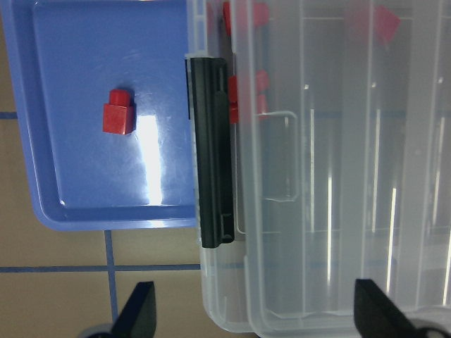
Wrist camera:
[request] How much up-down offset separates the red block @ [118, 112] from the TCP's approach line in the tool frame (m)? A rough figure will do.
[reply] 0.10 metres up
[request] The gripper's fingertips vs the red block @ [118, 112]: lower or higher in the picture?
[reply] lower
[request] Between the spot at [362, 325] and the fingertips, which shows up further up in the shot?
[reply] the fingertips
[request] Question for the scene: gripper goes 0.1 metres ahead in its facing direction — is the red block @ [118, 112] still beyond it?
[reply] yes
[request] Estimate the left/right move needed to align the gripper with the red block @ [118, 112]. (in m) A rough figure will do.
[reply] 0.16 metres left
